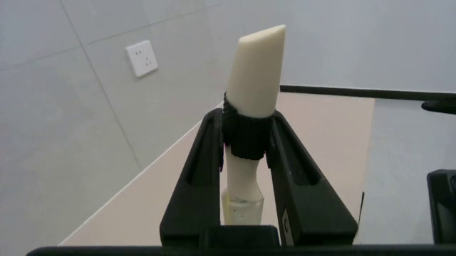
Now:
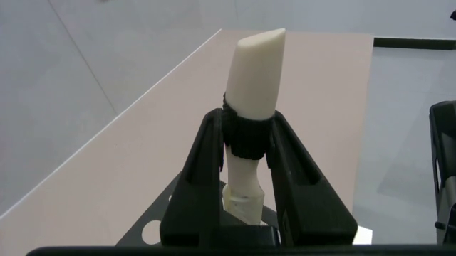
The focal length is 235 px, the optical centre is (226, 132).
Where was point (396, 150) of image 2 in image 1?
[413, 205]
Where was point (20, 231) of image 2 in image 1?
out of view
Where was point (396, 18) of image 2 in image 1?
[402, 73]
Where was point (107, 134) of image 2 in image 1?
[132, 187]
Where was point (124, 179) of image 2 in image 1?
[145, 232]
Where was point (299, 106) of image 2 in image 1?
hidden
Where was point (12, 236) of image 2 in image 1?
out of view
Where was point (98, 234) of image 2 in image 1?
out of view
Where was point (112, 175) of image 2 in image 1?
[135, 228]
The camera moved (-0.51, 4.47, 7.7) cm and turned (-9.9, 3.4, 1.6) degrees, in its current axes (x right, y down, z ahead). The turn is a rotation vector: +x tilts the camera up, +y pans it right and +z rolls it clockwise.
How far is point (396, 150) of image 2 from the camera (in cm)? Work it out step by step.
Same point in image 1: (413, 205)
Lens distortion: small
Without the rotation = (413, 205) rotated by (9.9, -3.4, -1.6) degrees = (387, 156)
Parallax in x = 387 - 396 = -9 px, too small to triangulate
Depth by eye ~ 136.7 cm
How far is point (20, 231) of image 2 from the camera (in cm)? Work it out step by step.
Same point in image 1: out of view, so can't triangulate
Depth by eye ~ 42.5 cm
